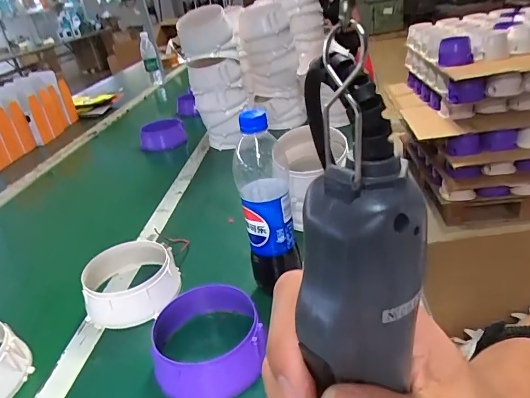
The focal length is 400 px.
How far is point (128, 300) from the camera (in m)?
0.528
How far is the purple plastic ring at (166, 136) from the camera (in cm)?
114.8
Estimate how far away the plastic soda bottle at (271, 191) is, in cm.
48.9
